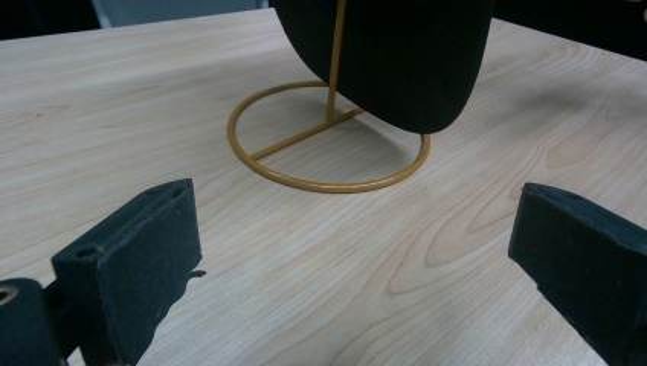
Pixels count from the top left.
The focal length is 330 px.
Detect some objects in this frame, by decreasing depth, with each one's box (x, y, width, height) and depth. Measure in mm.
gold wire stand: [227, 0, 203, 194]; 222 mm
black hat: [275, 0, 219, 134]; 190 mm

